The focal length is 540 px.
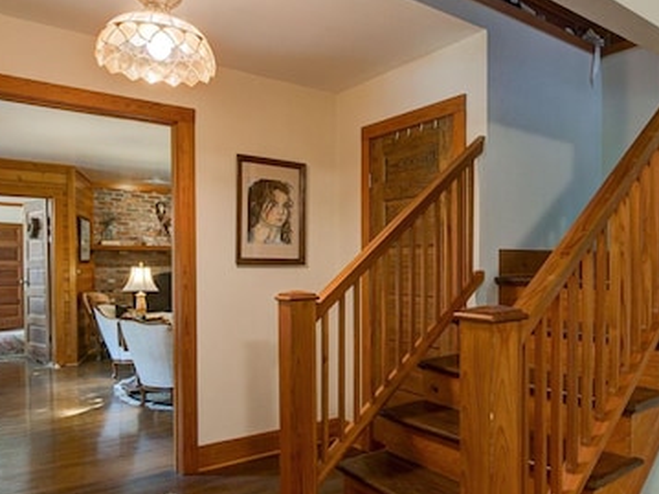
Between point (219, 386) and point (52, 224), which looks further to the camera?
point (52, 224)

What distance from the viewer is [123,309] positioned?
7.49m

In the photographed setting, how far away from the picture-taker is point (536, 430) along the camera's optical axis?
4.56 ft

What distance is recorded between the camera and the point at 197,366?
3.39m

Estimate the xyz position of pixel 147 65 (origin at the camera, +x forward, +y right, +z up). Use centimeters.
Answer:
(228, -69, 71)

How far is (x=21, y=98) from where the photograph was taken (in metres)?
3.03

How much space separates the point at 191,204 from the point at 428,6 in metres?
1.77

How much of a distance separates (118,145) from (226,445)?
3.87m

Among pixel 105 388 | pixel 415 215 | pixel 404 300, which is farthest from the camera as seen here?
pixel 105 388

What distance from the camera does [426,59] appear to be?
3161 mm

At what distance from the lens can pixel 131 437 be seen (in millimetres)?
4092

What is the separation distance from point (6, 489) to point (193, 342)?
1.24 metres

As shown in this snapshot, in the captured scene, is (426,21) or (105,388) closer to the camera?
(426,21)

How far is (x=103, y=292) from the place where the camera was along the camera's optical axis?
8.49 m

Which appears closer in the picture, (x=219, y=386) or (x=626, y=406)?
(x=626, y=406)

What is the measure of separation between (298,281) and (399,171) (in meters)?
1.07

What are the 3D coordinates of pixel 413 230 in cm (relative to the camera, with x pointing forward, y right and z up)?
(268, 44, 8)

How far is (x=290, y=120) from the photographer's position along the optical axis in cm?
379

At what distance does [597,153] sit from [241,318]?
2.58 meters

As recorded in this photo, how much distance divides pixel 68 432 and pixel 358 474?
295 cm

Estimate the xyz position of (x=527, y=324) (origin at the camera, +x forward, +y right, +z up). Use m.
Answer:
(1.32, 0.51, -0.20)

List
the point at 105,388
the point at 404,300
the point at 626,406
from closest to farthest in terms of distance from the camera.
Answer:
1. the point at 626,406
2. the point at 404,300
3. the point at 105,388

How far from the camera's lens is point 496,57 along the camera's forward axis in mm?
2823
